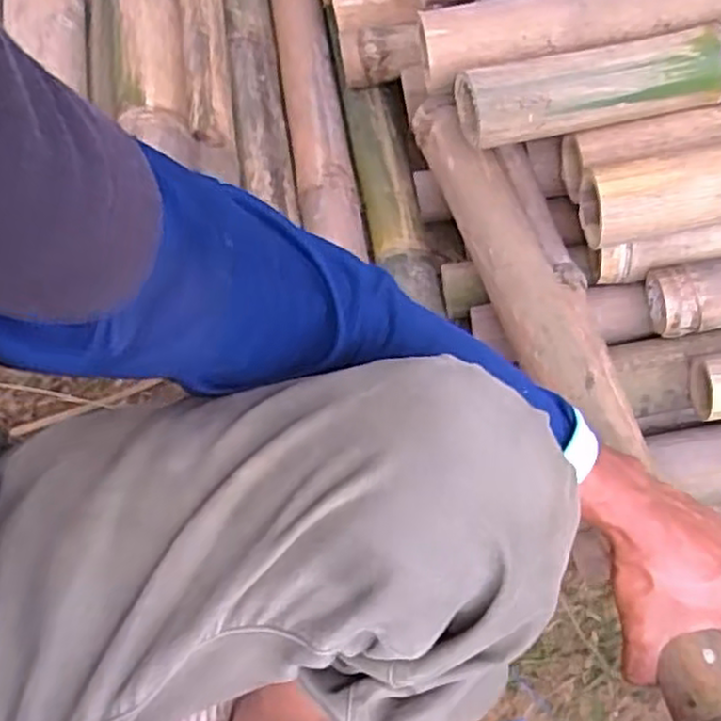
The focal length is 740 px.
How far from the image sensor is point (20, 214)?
215 mm

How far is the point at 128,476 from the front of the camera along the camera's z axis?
13.69 inches

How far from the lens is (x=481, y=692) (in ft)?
1.188

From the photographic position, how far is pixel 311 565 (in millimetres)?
284

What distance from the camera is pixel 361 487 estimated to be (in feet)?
0.883

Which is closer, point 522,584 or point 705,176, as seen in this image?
point 522,584

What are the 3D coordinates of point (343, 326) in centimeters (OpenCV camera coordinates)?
(-0.6, -1.5, 33.5)

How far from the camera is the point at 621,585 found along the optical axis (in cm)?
45.5

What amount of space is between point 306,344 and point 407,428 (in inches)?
2.71

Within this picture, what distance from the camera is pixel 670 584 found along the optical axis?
44.2 cm

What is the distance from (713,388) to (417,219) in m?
0.364

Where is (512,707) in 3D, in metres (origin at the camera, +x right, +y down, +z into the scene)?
(0.134, 0.306, 0.633)

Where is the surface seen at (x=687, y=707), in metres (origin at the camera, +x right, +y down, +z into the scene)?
(0.207, 0.221, 0.440)

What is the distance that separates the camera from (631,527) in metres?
0.430

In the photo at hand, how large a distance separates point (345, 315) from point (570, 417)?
0.164 m

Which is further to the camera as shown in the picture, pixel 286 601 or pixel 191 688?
pixel 191 688

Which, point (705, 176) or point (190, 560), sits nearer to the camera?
point (190, 560)

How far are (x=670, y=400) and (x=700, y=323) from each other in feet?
0.240

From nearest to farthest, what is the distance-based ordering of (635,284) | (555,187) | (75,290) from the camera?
(75,290), (635,284), (555,187)

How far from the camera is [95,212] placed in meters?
0.231

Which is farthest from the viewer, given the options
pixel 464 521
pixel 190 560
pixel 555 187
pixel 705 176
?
pixel 555 187

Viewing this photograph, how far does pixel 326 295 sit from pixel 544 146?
0.445 metres

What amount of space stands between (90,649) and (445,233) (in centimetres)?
57.5
